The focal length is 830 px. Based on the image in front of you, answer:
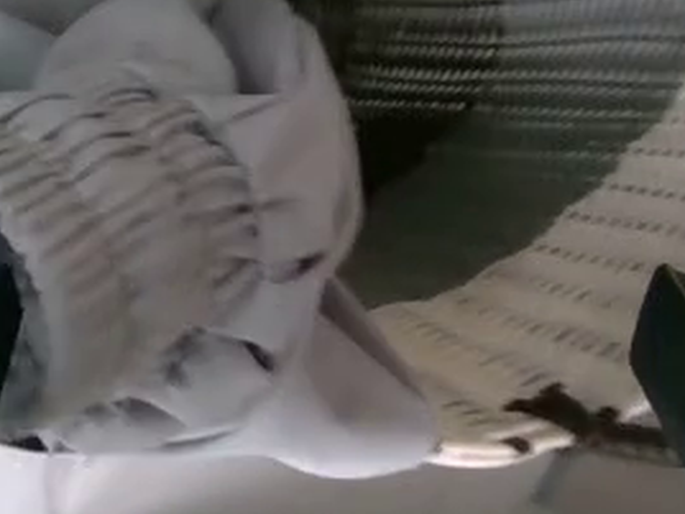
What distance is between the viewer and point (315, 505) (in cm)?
84.9

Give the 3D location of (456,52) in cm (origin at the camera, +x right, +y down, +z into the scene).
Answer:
(8.2, -15.1, 63.5)

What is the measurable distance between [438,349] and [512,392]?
0.05 m

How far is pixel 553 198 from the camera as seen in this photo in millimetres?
482

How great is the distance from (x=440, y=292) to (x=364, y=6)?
0.33 m

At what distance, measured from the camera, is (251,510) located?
807mm

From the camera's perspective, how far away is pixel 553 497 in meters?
1.03

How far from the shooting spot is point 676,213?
424 mm

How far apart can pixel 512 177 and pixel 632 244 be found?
12.0 cm

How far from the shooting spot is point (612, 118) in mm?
523

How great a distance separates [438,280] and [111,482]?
1.371 ft

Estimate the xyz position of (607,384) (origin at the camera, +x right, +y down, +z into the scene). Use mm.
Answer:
(97, 48, 312)

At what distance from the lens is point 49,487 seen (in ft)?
2.23

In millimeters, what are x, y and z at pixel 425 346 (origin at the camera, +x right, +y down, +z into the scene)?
(34, 38, 354)

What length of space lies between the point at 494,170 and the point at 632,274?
16.8 centimetres

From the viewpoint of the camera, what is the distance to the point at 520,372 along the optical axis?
1.071 feet

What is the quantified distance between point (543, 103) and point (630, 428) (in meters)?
0.33

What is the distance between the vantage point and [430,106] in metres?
0.63
